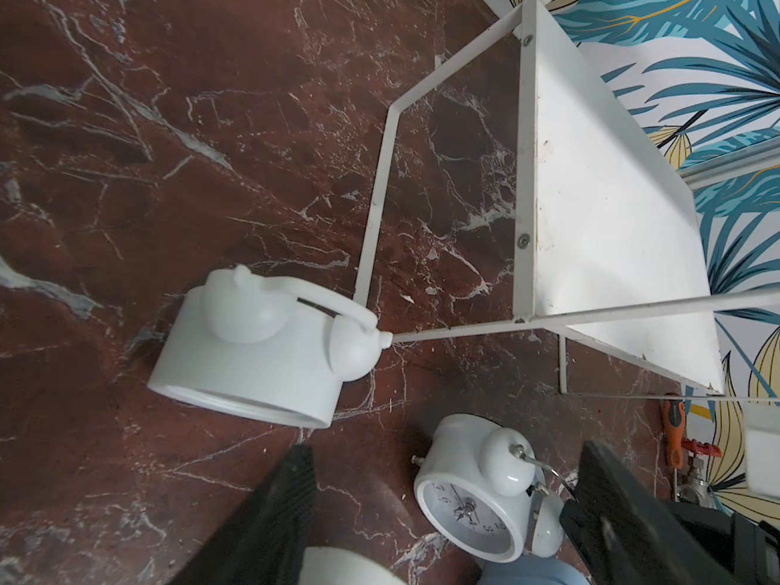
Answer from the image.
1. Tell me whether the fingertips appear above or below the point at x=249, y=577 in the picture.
above
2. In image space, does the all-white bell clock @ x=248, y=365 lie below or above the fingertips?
above
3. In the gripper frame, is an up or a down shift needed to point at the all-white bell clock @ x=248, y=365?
down
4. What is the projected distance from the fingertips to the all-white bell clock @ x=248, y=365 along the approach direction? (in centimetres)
6.2
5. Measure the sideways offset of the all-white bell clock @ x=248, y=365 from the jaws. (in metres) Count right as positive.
-0.082
